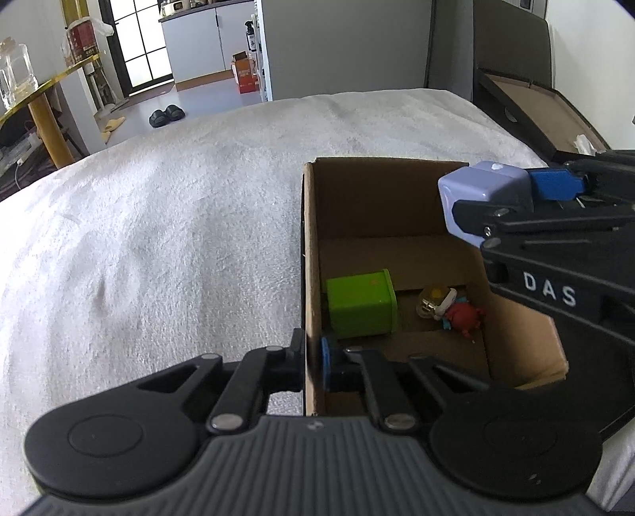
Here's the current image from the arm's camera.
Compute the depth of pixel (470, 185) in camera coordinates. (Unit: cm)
Around 13.0 cm.

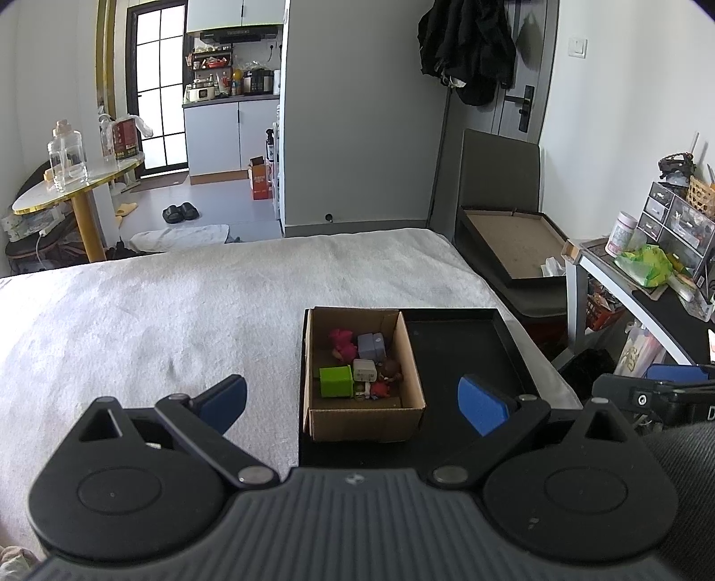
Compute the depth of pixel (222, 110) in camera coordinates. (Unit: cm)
Around 223.2 cm.

